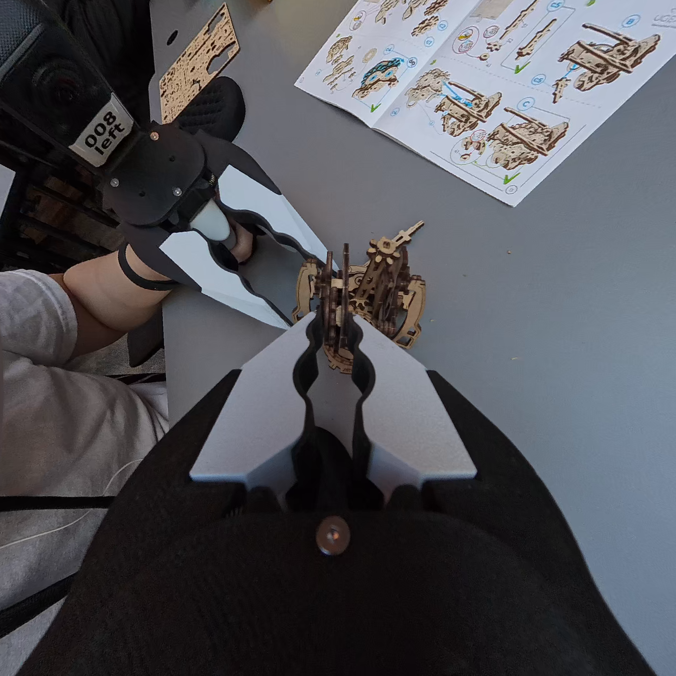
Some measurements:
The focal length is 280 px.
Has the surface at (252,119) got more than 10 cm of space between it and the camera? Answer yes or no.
yes
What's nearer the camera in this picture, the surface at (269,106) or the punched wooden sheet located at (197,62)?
The surface at (269,106) is in front.
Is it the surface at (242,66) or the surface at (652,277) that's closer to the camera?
Closer: the surface at (652,277)
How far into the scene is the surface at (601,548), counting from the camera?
12.8 cm.
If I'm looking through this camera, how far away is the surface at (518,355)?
It's 16.1 cm away.
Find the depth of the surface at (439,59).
It's about 23.1 cm away.
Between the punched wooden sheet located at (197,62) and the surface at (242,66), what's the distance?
approx 14.6 cm
